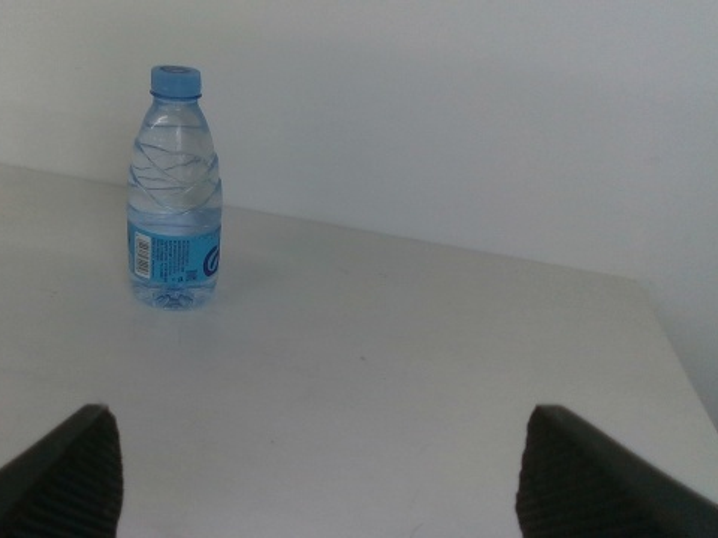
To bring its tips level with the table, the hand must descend 17.5 cm.
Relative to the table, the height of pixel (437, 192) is 4.9 cm.
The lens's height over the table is 25.6 cm.
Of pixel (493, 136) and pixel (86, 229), pixel (493, 136) is higher.
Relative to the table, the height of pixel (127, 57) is 12.5 cm.
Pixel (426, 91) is 13.8 cm above the table.
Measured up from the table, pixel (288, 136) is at 7.8 cm.
